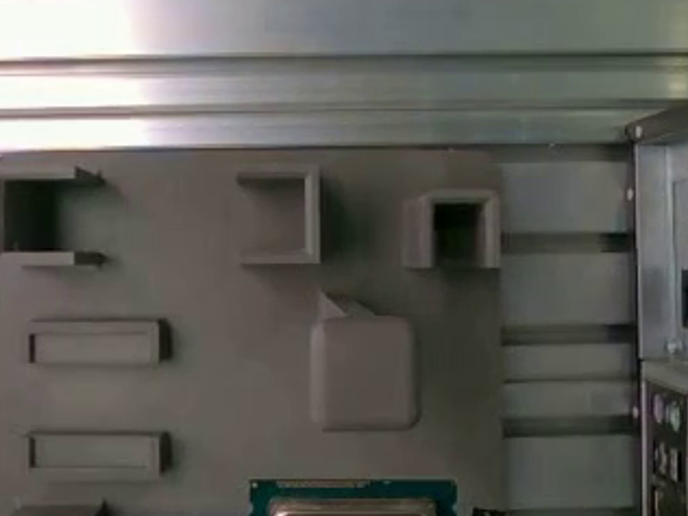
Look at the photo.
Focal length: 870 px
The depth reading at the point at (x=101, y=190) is 365 mm.
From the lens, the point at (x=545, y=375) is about 384 mm away.
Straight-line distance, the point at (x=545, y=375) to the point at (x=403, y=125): 126 mm.
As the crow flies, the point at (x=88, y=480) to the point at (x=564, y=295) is 220 mm.
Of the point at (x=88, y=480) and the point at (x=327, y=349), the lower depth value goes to the point at (x=327, y=349).
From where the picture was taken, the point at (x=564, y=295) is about 383 mm away.
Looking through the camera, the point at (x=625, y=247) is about 385 mm away.
